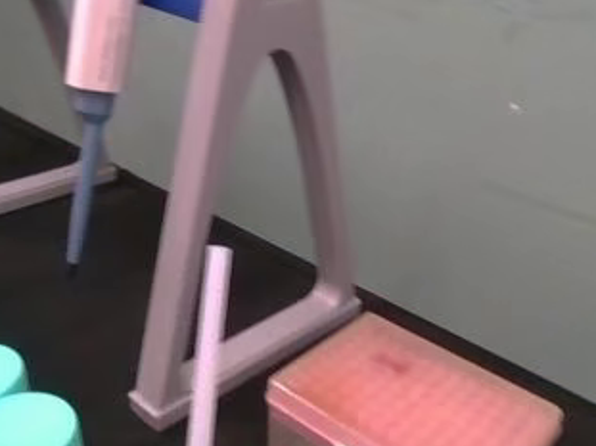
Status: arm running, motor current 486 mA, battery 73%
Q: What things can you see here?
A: A grey stand, a pipette, a pinkish-orange box, a pale stick and two turquoise round caps.
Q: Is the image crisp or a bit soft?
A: A bit soft and blurry
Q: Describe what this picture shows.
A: A black surface against a grey-green wall holds a grey stand with a pipette hanging beside it, a pinkish-orange lidded box, a pale stick and two turquoise caps.
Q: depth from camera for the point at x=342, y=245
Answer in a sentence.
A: From where the picture was taken, the point at x=342, y=245 is about 46.8cm away.
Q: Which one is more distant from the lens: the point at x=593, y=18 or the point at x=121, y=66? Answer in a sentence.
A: In terms of distance to the camera, between the point at x=593, y=18 and the point at x=121, y=66 the larger belongs to the point at x=593, y=18.
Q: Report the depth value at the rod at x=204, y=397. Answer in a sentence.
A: From the viewpoint of this photo, the rod at x=204, y=397 is 23.5cm away.
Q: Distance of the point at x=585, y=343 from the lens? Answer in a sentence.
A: In camera coordinates, the point at x=585, y=343 has a depth of 74.1cm.
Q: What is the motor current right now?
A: 486 mA
